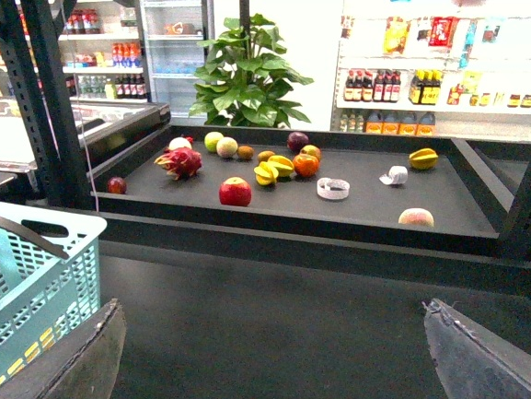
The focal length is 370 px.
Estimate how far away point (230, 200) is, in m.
1.067
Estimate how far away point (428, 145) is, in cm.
142.3
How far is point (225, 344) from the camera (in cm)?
63.3
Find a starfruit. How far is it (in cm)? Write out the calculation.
Location: (423, 158)
Edge pixels: (409, 158), (437, 158)
Apparent size = 437 - 409 = 28 px
True size ≈ 9.5 cm
Distance = focal length · true size / apparent size = 370 · 9.5 / 28 = 125.5 cm
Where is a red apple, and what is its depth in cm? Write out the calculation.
Location: (235, 193)
Edge pixels: (219, 191), (251, 191)
Apparent size = 251 - 219 = 32 px
True size ≈ 9.4 cm
Distance = focal length · true size / apparent size = 370 · 9.4 / 32 = 108.7 cm
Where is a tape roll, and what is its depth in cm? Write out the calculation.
Location: (331, 189)
Edge pixels: (317, 188), (349, 188)
Apparent size = 349 - 317 = 32 px
True size ≈ 9.5 cm
Distance = focal length · true size / apparent size = 370 · 9.5 / 32 = 109.8 cm
